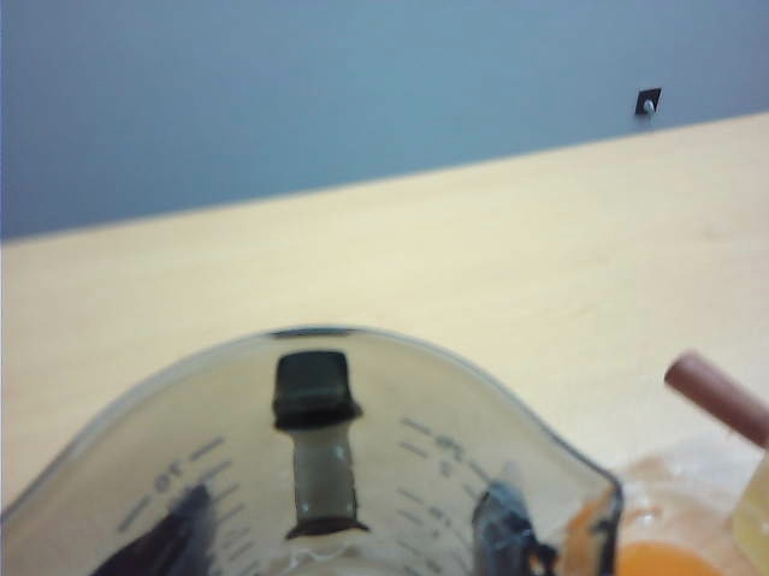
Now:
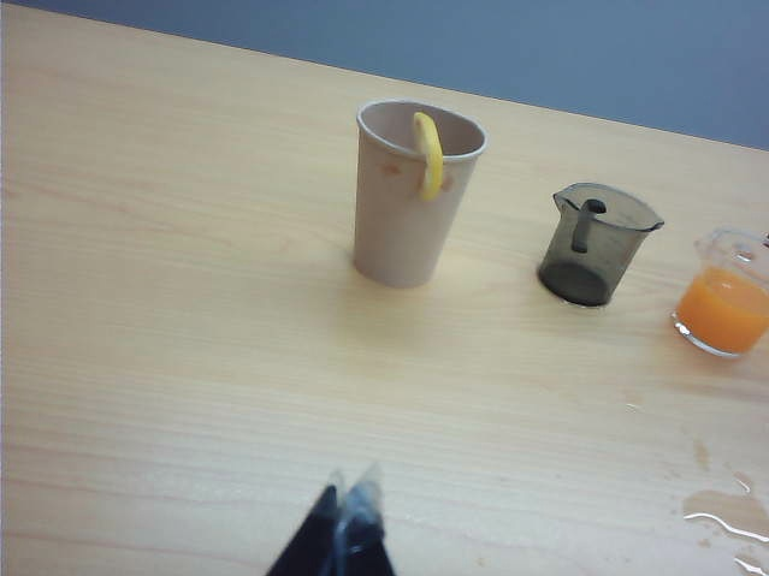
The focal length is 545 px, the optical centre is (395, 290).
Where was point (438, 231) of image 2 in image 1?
out of view
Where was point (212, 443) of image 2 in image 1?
out of view
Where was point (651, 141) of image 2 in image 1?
[455, 194]
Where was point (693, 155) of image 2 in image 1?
[512, 195]
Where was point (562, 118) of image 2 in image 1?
[333, 204]
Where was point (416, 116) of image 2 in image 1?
out of view
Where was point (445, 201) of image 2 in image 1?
out of view
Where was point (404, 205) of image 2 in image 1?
out of view
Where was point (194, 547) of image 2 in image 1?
out of view
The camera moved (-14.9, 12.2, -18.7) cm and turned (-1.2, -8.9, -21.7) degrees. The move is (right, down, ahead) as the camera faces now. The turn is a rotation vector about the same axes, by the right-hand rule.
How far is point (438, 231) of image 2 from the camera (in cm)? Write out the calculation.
Match in image 1: out of view, so can't triangulate
Depth: about 31.3 cm
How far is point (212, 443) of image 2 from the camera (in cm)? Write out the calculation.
Match in image 1: out of view, so can't triangulate
Depth: about 23.0 cm
